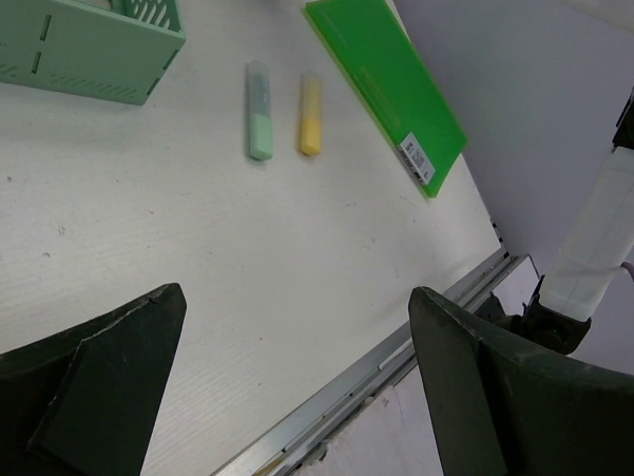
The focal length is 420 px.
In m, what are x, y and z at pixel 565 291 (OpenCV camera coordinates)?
(0.274, 0.059, 0.456)

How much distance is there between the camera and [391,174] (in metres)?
0.57

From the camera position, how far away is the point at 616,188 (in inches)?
15.35

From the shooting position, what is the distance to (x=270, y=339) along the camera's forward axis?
0.37 m

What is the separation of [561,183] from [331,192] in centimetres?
47.1

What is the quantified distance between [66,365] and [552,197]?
2.645 feet

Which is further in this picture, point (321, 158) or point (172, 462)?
point (321, 158)

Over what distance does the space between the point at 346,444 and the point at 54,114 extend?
1.210ft

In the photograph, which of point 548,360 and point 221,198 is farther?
point 221,198

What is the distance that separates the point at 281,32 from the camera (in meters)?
0.51

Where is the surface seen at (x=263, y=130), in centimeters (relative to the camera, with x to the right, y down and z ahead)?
(-5.4, -10.7, 41.3)

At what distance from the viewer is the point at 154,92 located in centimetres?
36.3

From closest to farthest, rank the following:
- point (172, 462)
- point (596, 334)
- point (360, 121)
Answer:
1. point (172, 462)
2. point (360, 121)
3. point (596, 334)

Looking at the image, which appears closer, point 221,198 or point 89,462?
point 89,462

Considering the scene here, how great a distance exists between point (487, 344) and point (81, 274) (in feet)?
0.91

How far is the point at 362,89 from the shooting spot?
577mm

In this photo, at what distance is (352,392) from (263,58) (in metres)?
0.38

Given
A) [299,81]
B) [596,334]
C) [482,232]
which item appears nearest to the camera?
[299,81]

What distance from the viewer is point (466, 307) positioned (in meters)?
0.60

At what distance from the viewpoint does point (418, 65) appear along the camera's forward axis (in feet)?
2.37

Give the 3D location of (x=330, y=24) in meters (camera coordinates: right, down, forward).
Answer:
(0.019, -0.293, 0.574)

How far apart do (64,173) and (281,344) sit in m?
0.22

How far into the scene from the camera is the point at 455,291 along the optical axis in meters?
0.59
